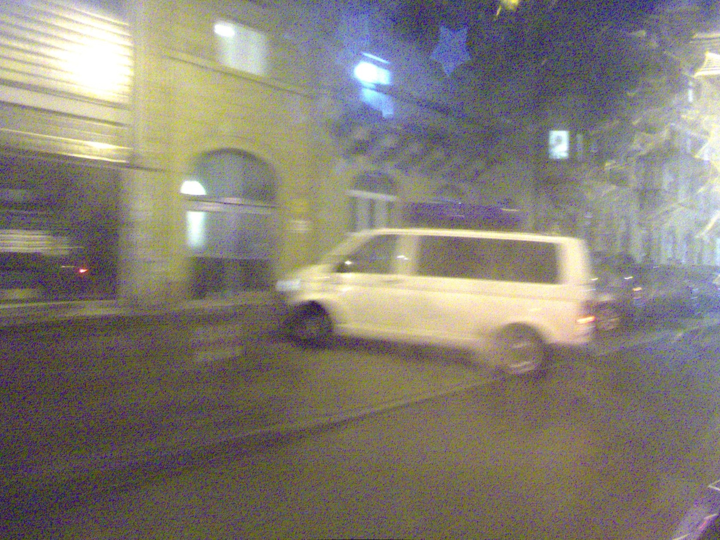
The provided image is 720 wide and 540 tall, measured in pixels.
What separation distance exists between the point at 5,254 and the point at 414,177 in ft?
33.6

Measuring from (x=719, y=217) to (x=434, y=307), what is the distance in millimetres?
40805

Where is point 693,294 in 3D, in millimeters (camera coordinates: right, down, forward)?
(10546, 743, 14028)

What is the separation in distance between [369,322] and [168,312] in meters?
5.15

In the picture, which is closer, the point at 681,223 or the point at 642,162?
the point at 642,162

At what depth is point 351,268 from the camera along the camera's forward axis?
672cm

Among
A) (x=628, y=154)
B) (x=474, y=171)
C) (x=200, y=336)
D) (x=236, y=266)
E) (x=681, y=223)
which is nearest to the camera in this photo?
(x=200, y=336)

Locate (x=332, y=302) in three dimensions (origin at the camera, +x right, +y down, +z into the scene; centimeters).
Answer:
(-42, 47, 675)

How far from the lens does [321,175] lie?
38.7 ft

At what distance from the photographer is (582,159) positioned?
1900cm

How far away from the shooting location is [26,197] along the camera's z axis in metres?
9.92

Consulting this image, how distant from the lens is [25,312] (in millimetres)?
7680

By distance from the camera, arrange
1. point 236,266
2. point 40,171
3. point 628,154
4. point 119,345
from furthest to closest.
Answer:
point 628,154 > point 236,266 > point 40,171 > point 119,345

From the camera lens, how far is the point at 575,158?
1894 centimetres

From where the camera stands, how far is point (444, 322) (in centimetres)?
631

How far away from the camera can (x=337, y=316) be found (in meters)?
7.00

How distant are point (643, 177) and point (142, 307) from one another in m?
27.6

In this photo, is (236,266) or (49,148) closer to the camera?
(49,148)

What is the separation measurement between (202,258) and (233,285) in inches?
39.8

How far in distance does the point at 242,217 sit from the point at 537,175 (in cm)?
1331

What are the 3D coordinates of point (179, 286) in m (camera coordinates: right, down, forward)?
(-4.02, 0.35, 10.00)

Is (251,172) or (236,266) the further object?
(251,172)

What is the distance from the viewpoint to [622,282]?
9912mm
